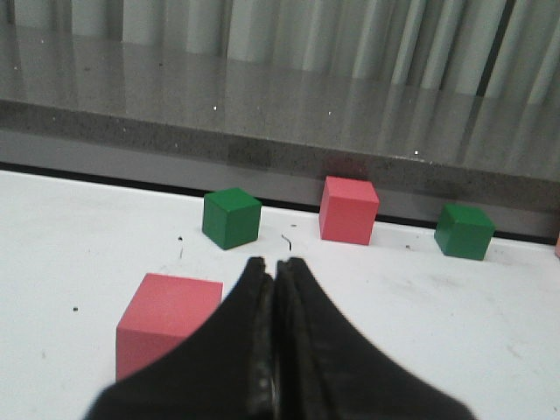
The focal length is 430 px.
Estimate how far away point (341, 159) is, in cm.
56.3
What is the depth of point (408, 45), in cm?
112.1
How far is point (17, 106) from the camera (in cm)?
54.8
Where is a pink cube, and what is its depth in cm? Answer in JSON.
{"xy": [351, 201], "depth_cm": 50.6}
